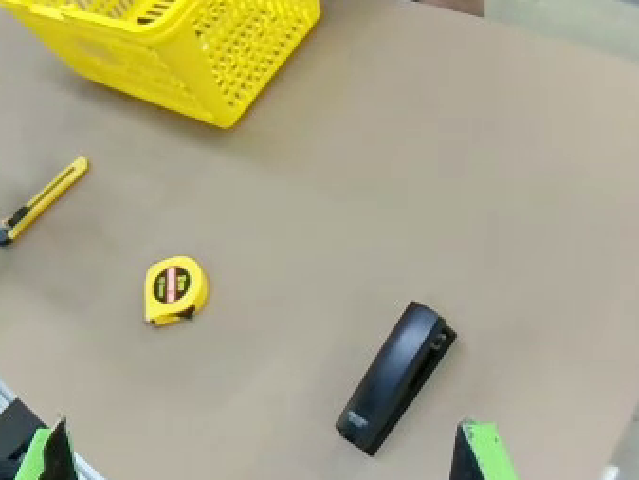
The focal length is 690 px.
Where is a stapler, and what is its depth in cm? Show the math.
Pixel: (395, 376)
Opposite edges: (351, 443), (437, 314)
Apparent size = √((437 - 351)² + (443 - 314)²) = 155 px
Actual size ≈ 11.4 cm
Depth = focal length · actual size / apparent size = 690 · 11.4 / 155 = 50.7 cm
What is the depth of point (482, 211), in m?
0.581
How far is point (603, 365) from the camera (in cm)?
47.5
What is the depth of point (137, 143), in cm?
77.9
